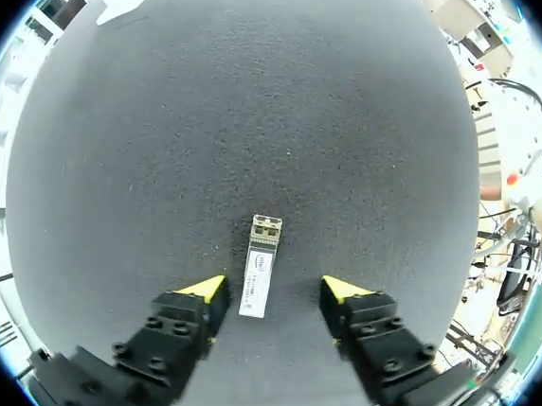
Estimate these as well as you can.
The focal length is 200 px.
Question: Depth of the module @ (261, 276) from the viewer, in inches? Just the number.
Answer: 3.7

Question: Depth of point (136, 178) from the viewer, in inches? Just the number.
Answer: 4.0

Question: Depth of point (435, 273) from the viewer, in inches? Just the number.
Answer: 4.2

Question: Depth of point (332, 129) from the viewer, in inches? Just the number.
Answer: 4.1

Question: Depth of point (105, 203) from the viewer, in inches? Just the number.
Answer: 3.9

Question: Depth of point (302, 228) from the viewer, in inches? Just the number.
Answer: 4.1

